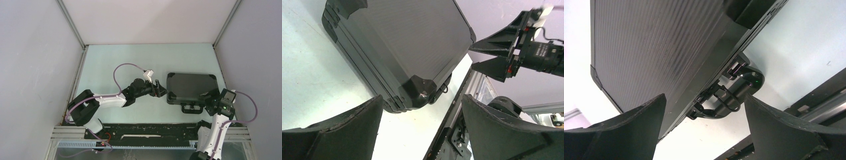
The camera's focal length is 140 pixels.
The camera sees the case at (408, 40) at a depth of nine inches.
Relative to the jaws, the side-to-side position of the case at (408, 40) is one inch left.
